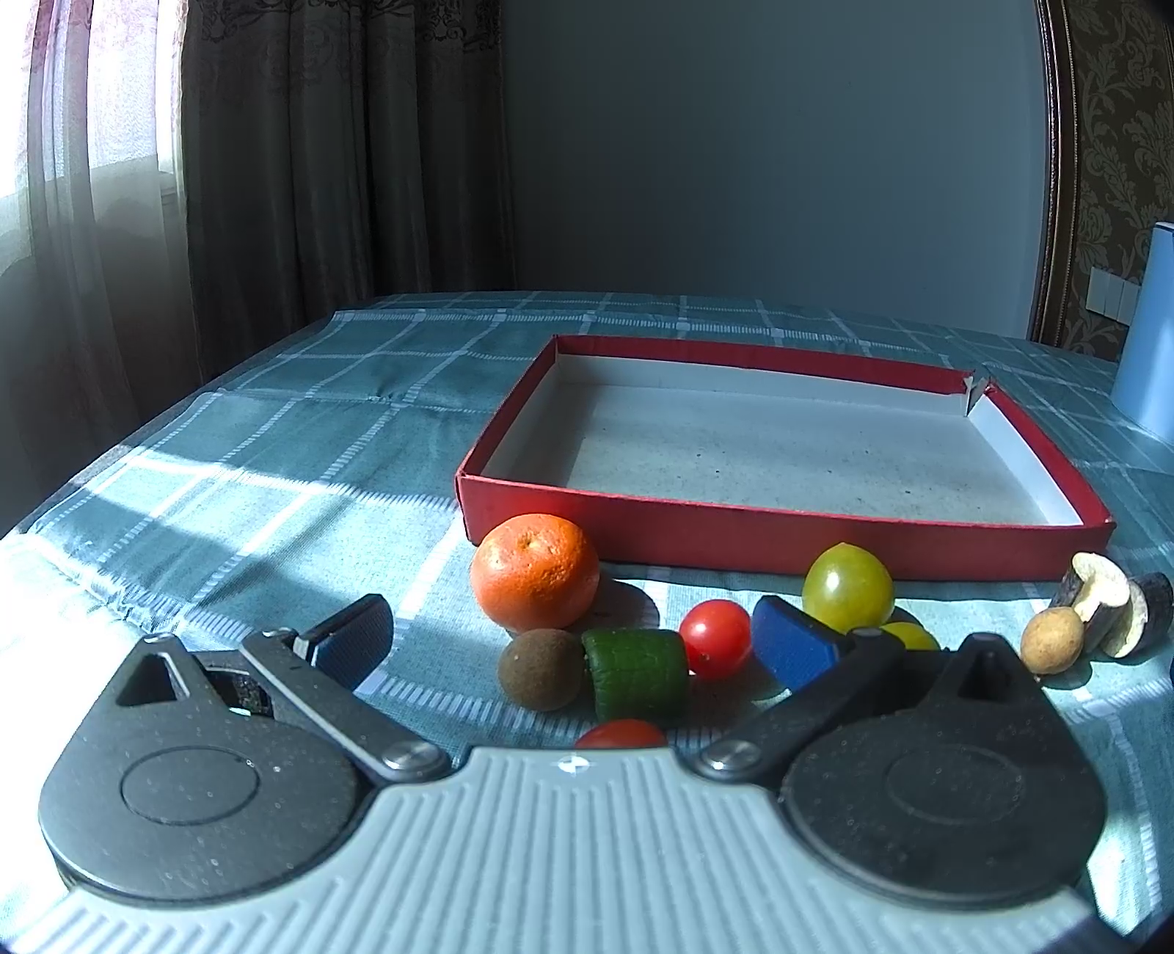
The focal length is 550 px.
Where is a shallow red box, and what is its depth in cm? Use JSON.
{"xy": [609, 435], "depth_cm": 30.9}
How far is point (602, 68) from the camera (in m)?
1.013
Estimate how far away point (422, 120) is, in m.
0.971
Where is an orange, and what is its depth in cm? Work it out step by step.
Pixel: (536, 568)
Opposite edges: (470, 577), (598, 566)
Size in pixels = sqrt((598 - 470)^2 + (577 - 566)^2) = 128 px
Physical size ≈ 4.4 cm
Distance = focal length * physical size / size in pixels = 550 * 4.4 / 128 = 18.9 cm
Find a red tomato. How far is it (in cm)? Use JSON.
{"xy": [715, 630], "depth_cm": 16.0}
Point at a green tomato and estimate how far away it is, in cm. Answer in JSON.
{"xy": [850, 584], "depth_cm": 16.4}
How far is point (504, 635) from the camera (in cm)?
18.7
